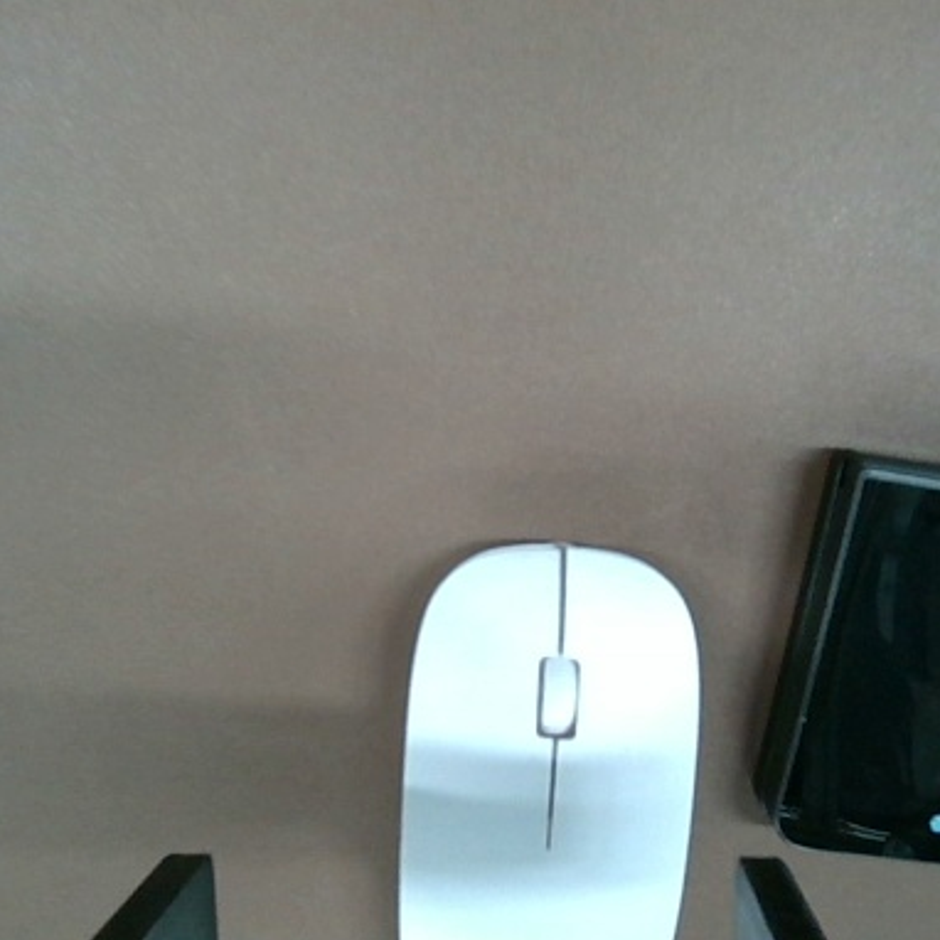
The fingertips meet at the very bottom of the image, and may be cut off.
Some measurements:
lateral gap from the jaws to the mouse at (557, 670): right by 1.5 cm
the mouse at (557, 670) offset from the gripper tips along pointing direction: 1.8 cm
